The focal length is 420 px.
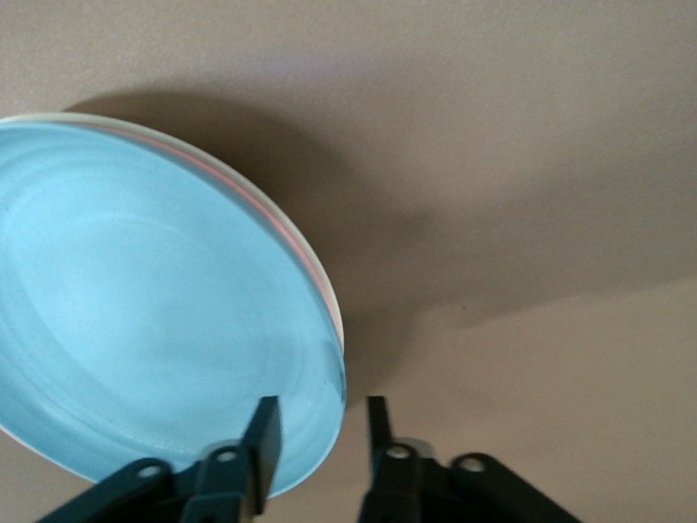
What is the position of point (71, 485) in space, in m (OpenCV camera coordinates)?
(-0.187, 0.148, 0.279)

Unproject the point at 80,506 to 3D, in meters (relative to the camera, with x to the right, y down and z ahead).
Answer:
(-0.062, 0.056, 0.096)

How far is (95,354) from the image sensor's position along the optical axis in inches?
8.29

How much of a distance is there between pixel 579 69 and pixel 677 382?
16.6cm

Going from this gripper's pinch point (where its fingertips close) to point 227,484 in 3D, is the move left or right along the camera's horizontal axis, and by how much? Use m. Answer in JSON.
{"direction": "left", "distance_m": 0.019}

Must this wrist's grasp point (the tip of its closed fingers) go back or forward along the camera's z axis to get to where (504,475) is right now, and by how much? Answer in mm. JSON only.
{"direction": "back", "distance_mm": 60}

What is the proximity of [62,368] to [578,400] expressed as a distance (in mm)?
269

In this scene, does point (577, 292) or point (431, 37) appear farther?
point (577, 292)

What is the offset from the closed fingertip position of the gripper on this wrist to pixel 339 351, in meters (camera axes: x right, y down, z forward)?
(0.006, -0.024, 0.006)

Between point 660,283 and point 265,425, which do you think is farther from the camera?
point 660,283

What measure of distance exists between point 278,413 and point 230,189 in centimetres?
8.3

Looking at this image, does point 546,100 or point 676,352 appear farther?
point 676,352

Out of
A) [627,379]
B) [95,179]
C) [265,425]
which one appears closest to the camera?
[265,425]

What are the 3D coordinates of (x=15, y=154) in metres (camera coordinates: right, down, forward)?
(-0.122, -0.040, 0.152)

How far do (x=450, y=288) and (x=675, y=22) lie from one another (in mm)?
123

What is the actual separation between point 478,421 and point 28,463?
0.286 meters

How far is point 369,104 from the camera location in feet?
0.520

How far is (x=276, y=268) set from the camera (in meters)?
0.173

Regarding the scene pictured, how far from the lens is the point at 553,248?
181mm

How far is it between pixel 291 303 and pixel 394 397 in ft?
0.297

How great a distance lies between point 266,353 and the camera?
19.8 centimetres

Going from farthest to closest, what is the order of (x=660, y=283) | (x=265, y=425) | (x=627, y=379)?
(x=627, y=379)
(x=660, y=283)
(x=265, y=425)

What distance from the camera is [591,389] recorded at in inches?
8.55

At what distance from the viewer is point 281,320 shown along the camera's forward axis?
18.7 cm

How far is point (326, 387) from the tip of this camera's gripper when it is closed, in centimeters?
2.5

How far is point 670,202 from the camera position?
0.548ft

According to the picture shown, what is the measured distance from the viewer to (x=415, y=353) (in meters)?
0.215
